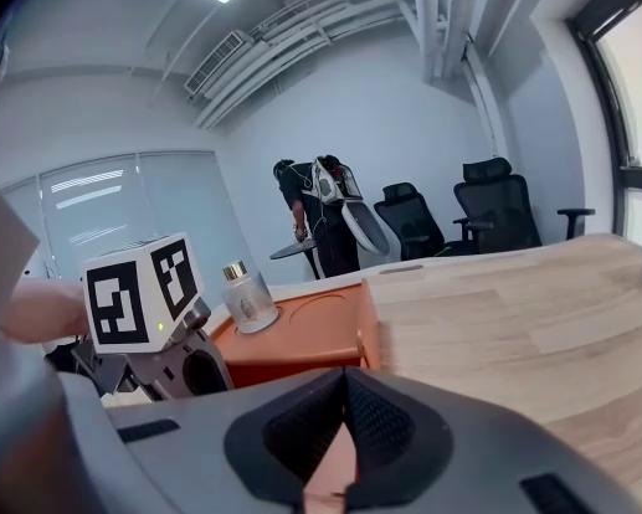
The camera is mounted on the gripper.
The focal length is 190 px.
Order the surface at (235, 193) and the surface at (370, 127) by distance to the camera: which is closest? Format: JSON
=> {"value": "surface at (370, 127)"}
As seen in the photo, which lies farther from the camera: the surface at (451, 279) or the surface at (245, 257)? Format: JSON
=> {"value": "surface at (245, 257)"}
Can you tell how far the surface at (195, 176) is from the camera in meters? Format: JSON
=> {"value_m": 2.13}
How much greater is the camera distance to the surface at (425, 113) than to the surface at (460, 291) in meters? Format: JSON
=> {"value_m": 1.15}
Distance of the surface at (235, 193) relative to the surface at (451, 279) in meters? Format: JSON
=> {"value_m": 2.85}
